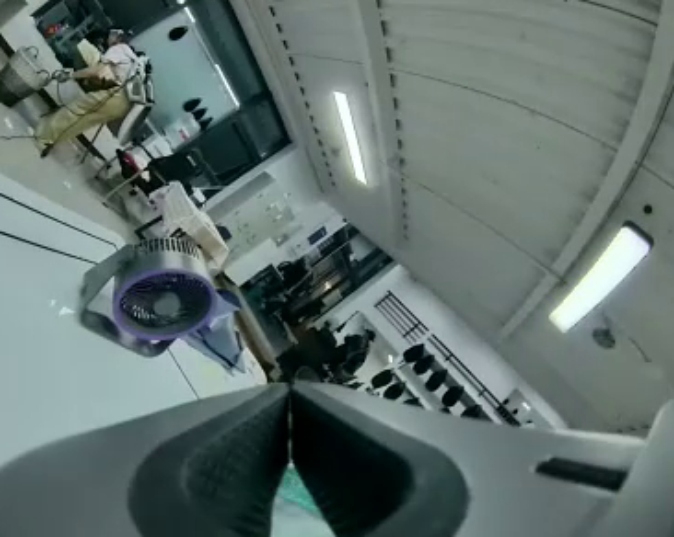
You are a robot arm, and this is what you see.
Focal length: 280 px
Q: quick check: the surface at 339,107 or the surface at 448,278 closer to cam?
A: surface at 339,107
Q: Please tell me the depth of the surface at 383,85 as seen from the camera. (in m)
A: 2.22
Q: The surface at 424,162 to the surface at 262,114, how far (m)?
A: 2.64
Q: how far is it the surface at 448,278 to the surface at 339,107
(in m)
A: 2.57
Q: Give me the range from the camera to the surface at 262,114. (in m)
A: 3.80
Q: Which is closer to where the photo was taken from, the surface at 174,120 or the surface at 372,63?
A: surface at 372,63
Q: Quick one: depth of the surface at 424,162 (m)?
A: 2.69
